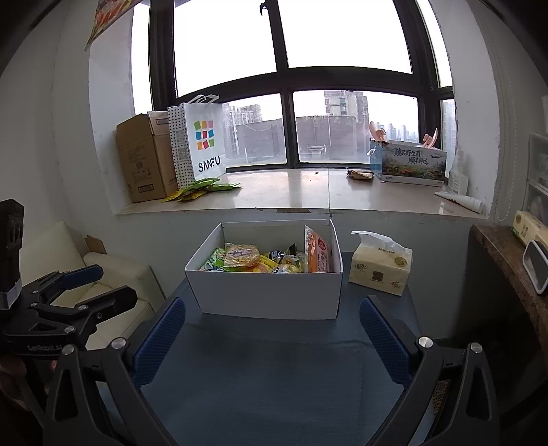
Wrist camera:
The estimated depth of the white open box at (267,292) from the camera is 36.3 cm.
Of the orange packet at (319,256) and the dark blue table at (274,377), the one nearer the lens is the dark blue table.
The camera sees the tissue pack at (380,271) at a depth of 39.8 cm.
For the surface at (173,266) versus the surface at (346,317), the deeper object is the surface at (173,266).
